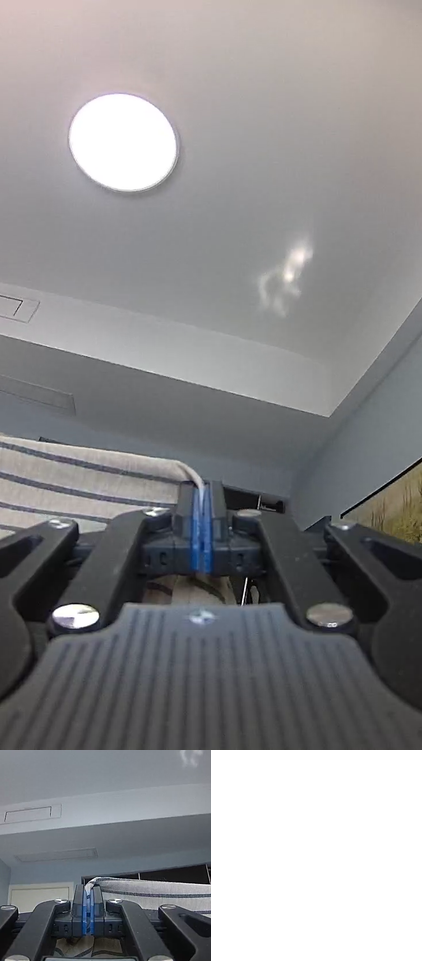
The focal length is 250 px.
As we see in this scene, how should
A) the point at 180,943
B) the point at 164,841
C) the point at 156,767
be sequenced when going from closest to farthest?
the point at 180,943, the point at 156,767, the point at 164,841

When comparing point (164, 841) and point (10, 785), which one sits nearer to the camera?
point (10, 785)

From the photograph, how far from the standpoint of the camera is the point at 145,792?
7.185ft

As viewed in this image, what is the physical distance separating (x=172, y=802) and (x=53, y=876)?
1.595 metres

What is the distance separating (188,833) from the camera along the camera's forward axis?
2.433 meters

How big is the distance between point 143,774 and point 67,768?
2.173ft

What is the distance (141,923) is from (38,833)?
2.218 m

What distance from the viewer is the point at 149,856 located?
2865mm

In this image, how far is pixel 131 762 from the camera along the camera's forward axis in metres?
1.880

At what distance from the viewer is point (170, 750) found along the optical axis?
1.780 metres

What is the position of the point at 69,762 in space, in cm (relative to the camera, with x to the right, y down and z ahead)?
(-28.4, -73.8, 182.6)

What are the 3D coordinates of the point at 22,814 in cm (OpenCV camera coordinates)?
(-78.3, -38.1, 218.8)

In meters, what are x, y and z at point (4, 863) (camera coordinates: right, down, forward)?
(-1.198, 0.112, 2.728)

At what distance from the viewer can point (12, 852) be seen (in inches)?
99.83

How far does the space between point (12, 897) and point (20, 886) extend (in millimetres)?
182

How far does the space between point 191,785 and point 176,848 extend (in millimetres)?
790

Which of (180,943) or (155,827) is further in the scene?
(155,827)

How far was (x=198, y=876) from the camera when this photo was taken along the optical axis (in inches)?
109.60

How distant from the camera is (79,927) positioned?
98 mm

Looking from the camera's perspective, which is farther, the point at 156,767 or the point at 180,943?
the point at 156,767

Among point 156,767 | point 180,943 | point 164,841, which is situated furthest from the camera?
point 164,841

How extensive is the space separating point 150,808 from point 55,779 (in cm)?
87.9

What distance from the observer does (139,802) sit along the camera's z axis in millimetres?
2166
